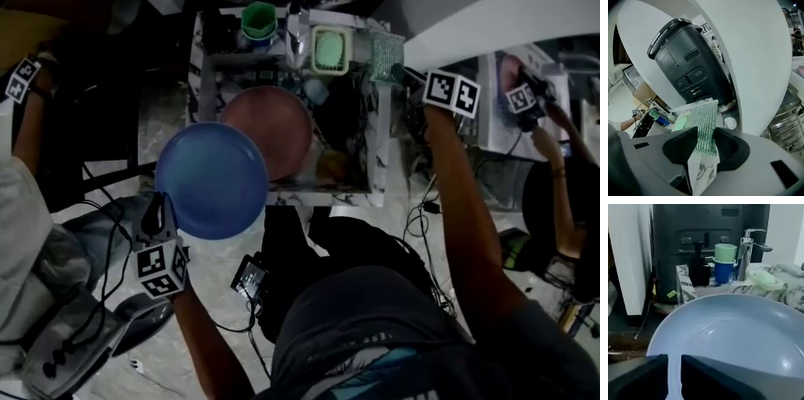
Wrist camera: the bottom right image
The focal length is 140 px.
- Who is nearer to the camera, the spot at 789,293 or the spot at 734,340?
- The spot at 734,340 is nearer the lens.
- Who is nearer to the camera, the spot at 683,223 or the spot at 646,220?
- The spot at 683,223 is nearer the lens.
- Calculate the distance from the spot at 636,340 to the spot at 612,351.
- I'd say 6.4 in.
- Quick one: depth of the spot at 636,340?
- Its depth is about 30.6 in.
- What distance separates the spot at 683,223 from the spot at 789,293?
- Straight line: 23.5 in.
- Looking at this photo, what's the depth of the spot at 637,350?
- Its depth is about 28.8 in.
- Looking at this photo, what's the depth of the spot at 612,351?
- Somewhere near 26.9 in.
